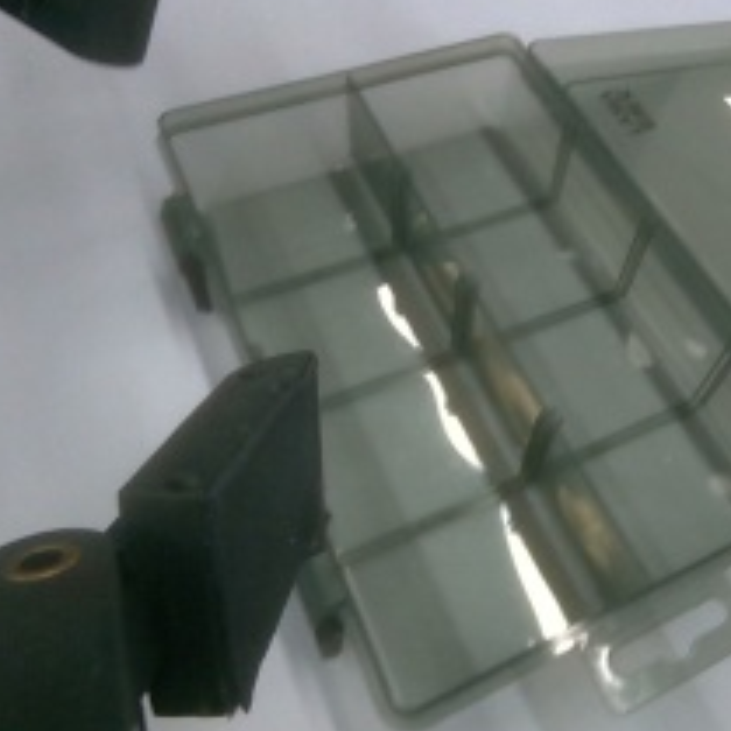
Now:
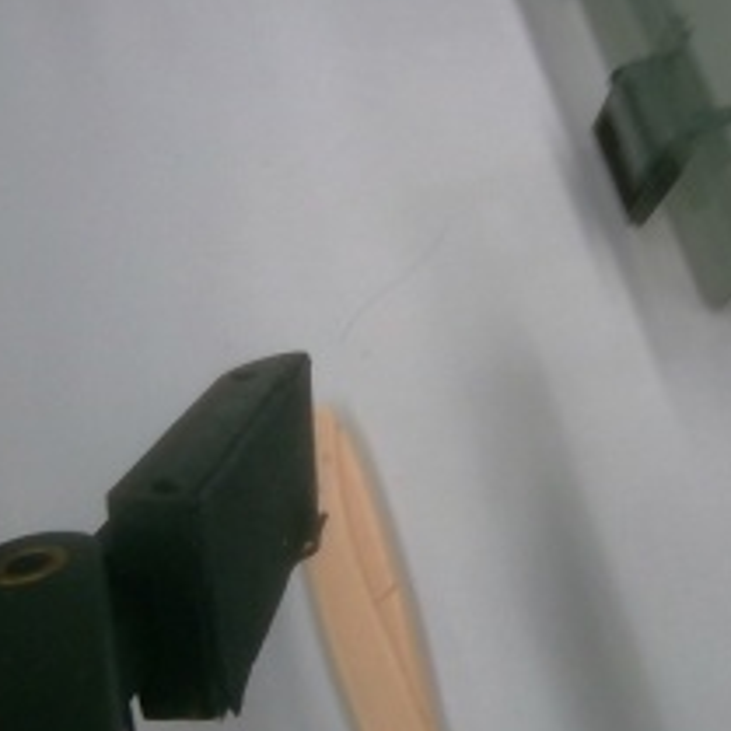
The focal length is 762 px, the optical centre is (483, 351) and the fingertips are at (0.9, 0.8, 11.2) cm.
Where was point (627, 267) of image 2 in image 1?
[331, 698]
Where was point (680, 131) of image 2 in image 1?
[336, 600]
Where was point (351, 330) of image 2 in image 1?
out of view
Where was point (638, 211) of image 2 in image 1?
[328, 647]
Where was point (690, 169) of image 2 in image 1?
[349, 626]
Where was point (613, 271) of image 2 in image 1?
[320, 704]
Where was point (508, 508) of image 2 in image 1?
out of view
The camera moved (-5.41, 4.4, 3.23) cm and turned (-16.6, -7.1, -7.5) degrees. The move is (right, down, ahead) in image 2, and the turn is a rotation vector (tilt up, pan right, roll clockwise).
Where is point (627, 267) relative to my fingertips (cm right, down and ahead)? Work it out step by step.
Same point in image 1: (331, 698)
Lens distortion: small
Without the rotation = (331, 698) rotated by (16.6, 7.1, 7.5) degrees = (410, 439)
Parallax in x = 410 - 627 = -217 px
Pixels from centre = 410 - 483 = -73 px
Depth = (focal length × move right - pixels from centre × move ahead) / parallax = (762 × (-5.41) - (-73) × 3.23) / (-217) = (-4122.42 - (-235.79)) / (-217) = -3886.63 / (-217) = 17.9 cm
Right of the camera = (x - centre x) × depth / focal length = (627 - 483) × 17.9 / 762 = 3.4 cm
Down from the camera = (y - centre y) × depth / focal length = (267 - 351) × 17.9 / 762 = -2.0 cm
Offset = (right, down, depth) - fingertips = (3.4, -2.0, 17.9) - (0.9, 0.8, 11.2) = (2.5, -2.8, 6.7) cm
Would the fingertips close on that exact spot? no
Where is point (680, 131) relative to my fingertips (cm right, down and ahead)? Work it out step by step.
Same point in image 1: (336, 600)
Lens distortion: small
Without the rotation = (336, 600) rotated by (16.6, 7.1, 7.5) degrees = (422, 355)
Parallax in x = 422 - 680 = -258 px
Pixels from centre = 422 - 483 = -61 px
Depth = (focal length × move right - pixels from centre × move ahead) / parallax = (762 × (-5.41) - (-61) × 3.23) / (-258) = (-4122.42 - (-197.03)) / (-258) = -3925.39 / (-258) = 15.2 cm
Right of the camera = (x - centre x) × depth / focal length = (680 - 483) × 15.2 / 762 = 3.9 cm
Down from the camera = (y - centre y) × depth / focal length = (131 - 351) × 15.2 / 762 = -4.4 cm
Offset = (right, down, depth) - fingertips = (3.9, -4.4, 15.2) - (0.9, 0.8, 11.2) = (3.0, -5.2, 4.0) cm
Would the fingertips close on that exact spot? no
